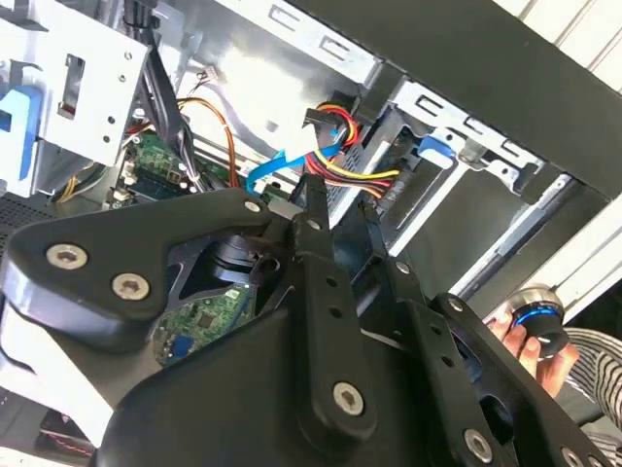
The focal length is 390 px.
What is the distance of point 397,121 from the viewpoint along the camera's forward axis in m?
0.200

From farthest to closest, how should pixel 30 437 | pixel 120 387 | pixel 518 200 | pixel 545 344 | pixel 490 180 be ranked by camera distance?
pixel 545 344 → pixel 30 437 → pixel 490 180 → pixel 518 200 → pixel 120 387

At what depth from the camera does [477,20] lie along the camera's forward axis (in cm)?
14.1

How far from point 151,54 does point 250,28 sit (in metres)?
0.135

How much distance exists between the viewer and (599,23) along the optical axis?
0.985 ft

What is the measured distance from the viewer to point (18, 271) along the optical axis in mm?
61

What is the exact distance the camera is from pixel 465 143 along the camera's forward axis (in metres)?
0.183

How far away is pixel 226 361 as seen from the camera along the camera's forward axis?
6.7 cm

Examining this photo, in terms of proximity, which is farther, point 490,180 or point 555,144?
point 490,180

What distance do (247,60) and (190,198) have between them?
0.244m

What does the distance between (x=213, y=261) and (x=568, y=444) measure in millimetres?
91

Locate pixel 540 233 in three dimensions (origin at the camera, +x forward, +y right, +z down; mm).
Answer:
(192, 117, 1)

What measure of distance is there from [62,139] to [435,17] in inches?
6.63

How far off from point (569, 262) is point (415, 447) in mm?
448

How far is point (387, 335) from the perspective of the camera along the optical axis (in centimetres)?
10.1

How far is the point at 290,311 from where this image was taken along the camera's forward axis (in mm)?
84

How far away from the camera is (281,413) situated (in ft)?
0.206

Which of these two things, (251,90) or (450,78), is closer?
(450,78)

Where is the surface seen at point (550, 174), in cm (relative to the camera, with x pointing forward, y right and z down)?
(18.0, 11.4, -2.7)

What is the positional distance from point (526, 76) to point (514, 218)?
7.7 centimetres

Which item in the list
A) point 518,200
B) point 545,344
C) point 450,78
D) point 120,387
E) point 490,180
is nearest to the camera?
point 120,387

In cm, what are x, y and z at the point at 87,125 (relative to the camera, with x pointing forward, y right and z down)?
(17.3, -10.0, -4.8)

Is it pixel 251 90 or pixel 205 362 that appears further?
pixel 251 90
